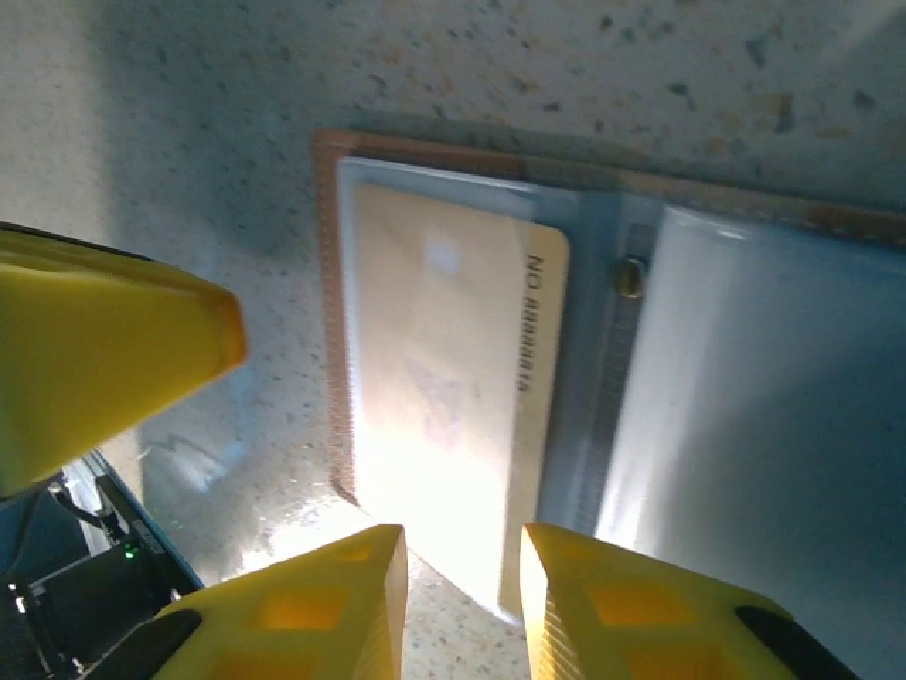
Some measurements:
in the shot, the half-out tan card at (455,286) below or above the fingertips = above
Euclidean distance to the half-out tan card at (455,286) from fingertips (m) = 0.047
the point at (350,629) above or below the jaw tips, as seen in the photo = below
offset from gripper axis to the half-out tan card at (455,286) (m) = left by 0.002 and up by 0.035
